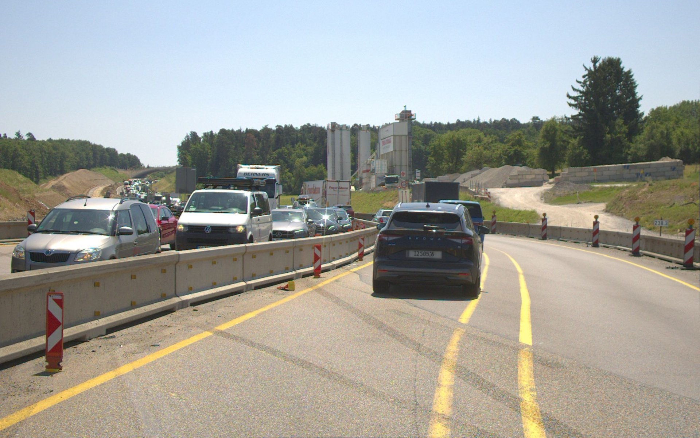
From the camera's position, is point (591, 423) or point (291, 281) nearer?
point (591, 423)

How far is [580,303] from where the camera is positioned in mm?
20970

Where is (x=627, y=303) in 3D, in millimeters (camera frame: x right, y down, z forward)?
(4729, 1495, 21077)

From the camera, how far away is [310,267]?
85.8ft

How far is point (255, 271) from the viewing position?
21847 millimetres

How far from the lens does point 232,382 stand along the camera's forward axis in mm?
10587

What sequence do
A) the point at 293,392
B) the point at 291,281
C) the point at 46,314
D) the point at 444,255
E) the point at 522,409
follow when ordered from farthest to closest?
the point at 291,281
the point at 444,255
the point at 46,314
the point at 293,392
the point at 522,409

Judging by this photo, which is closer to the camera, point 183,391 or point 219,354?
point 183,391

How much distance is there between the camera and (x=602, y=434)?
27.6 feet

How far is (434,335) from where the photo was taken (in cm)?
1480

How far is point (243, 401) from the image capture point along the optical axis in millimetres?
9663

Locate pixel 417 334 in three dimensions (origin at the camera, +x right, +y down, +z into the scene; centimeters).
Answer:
(83, 142, 1482)

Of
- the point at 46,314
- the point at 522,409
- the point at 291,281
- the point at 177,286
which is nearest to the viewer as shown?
the point at 522,409

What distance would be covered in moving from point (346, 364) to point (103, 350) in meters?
2.54

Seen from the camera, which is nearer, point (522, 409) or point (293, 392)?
point (522, 409)

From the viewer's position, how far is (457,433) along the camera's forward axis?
8469 millimetres

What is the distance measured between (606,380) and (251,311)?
7.29 m

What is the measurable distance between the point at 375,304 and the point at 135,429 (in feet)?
36.3

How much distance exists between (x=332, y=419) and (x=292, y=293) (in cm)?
1220

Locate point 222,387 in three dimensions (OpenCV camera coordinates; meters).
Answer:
(-1.04, 1.42, 10.32)

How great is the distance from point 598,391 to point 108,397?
401 cm

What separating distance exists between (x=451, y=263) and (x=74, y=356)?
10062 millimetres

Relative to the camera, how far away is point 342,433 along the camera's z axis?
27.2 ft
